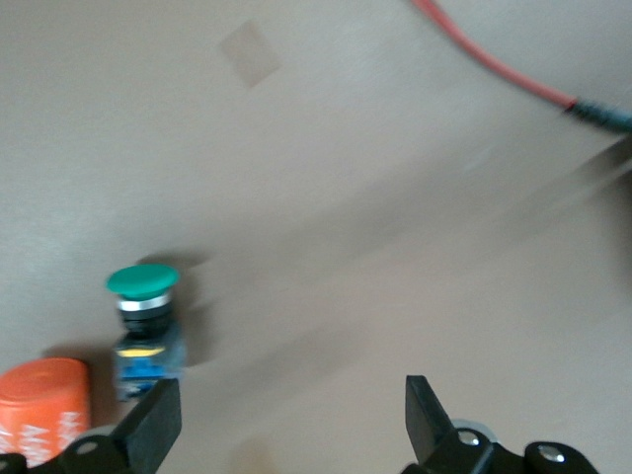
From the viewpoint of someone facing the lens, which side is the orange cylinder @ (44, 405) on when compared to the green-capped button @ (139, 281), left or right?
right
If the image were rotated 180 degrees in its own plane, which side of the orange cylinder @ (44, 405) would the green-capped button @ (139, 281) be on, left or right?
left
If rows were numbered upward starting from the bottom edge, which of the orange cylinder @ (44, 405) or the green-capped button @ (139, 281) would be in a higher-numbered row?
the green-capped button
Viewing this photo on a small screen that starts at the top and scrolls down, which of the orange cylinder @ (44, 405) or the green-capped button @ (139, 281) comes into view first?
the green-capped button
